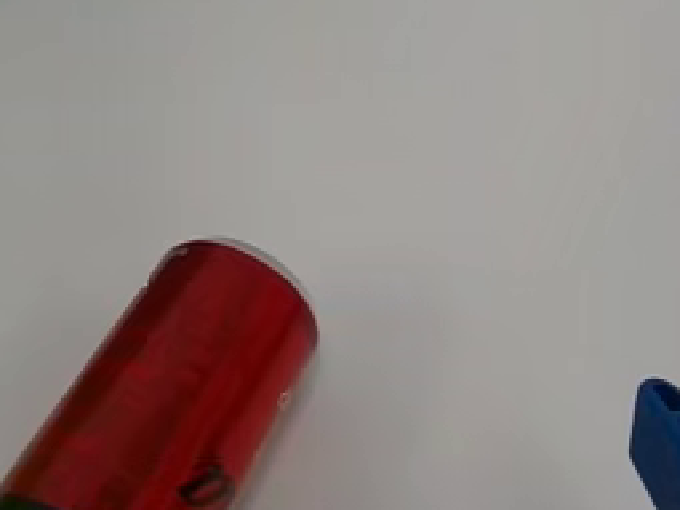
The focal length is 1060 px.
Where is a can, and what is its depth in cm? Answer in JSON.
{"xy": [148, 447], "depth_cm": 25.2}
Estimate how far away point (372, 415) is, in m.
0.311
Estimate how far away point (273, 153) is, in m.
0.398
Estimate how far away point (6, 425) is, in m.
0.316
